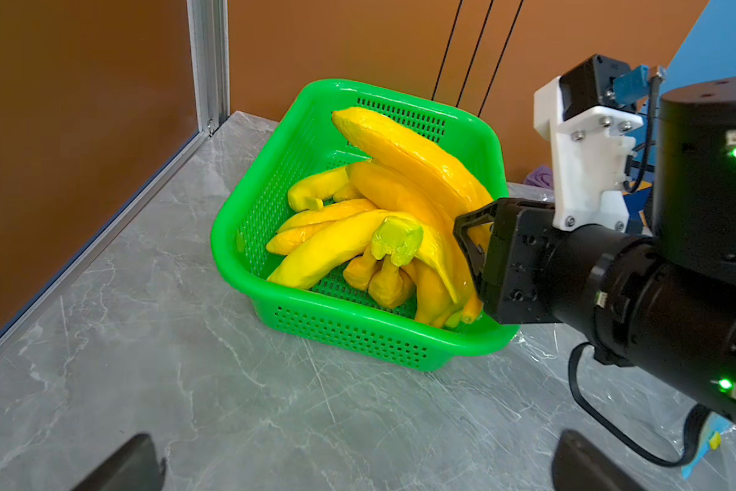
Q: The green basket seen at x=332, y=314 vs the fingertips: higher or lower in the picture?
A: higher
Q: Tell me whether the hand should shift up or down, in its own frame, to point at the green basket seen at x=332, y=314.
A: down
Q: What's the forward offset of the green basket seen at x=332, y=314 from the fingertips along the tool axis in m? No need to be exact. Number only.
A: 0.17
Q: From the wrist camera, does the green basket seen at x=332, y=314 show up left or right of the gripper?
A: left
